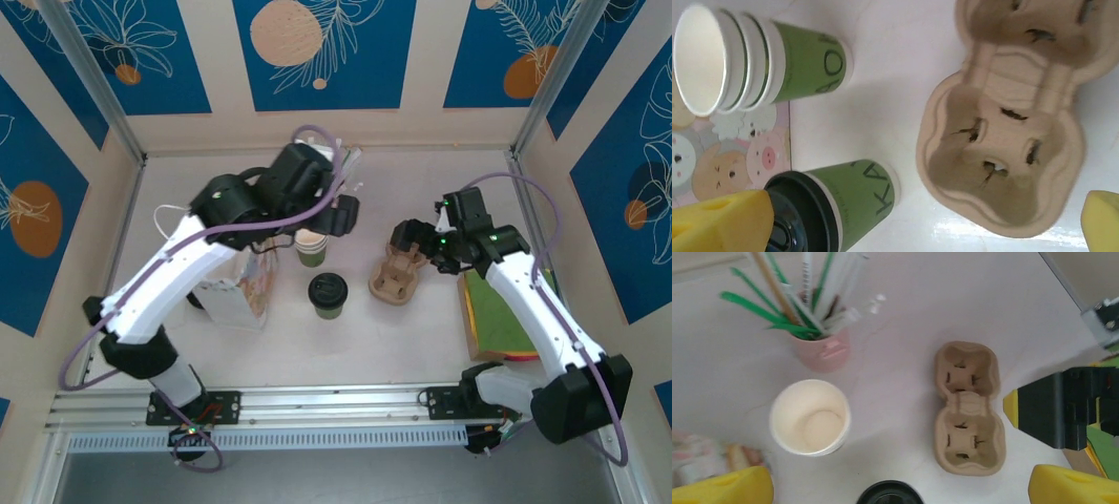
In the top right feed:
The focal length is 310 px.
Measured against the claw, the takeout coffee at (x=858, y=208) lies left.
From the wrist cam's viewpoint, getting the tool on the takeout coffee at (x=858, y=208) means going down.
For the fingertips to be even with the takeout coffee at (x=858, y=208), the arm must advance 0.12 m.
